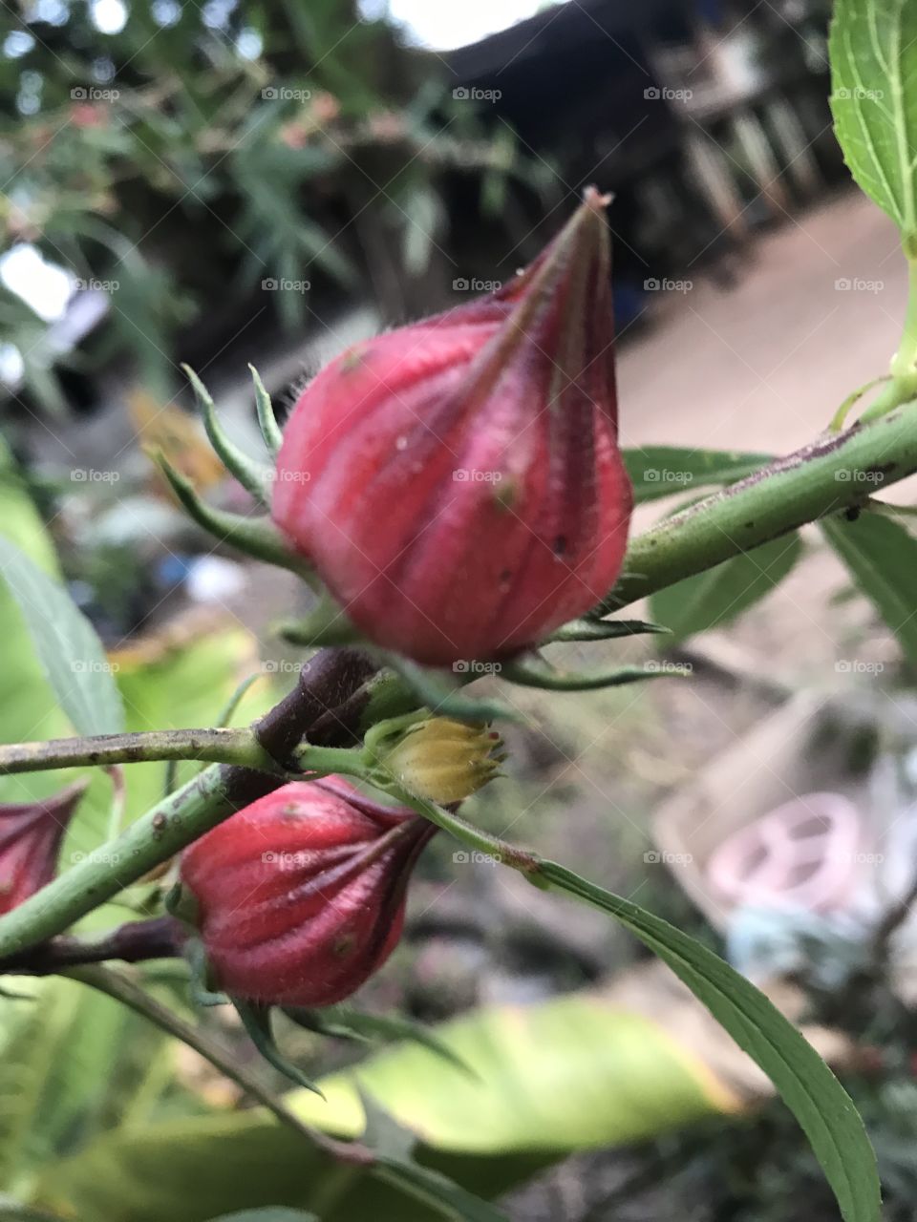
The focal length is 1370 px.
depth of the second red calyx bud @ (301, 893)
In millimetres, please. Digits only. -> 162
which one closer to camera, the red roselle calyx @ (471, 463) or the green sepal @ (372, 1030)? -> red roselle calyx
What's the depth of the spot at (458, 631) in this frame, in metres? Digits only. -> 0.129
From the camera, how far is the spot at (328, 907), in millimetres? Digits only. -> 161
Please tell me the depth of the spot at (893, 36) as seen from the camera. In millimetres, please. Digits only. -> 153
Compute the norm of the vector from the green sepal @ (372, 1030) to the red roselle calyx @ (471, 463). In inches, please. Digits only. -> 4.9
